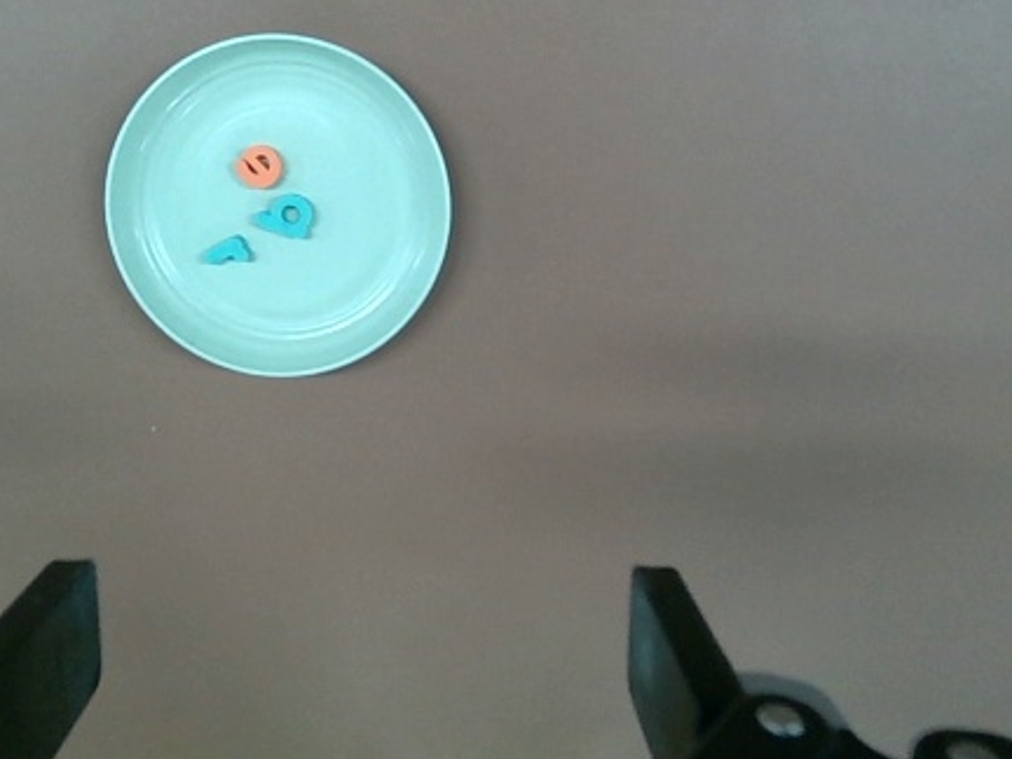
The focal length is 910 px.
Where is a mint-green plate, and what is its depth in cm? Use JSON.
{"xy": [324, 298], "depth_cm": 55.0}
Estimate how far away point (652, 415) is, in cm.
57.0
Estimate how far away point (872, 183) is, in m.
0.547
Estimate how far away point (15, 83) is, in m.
0.534
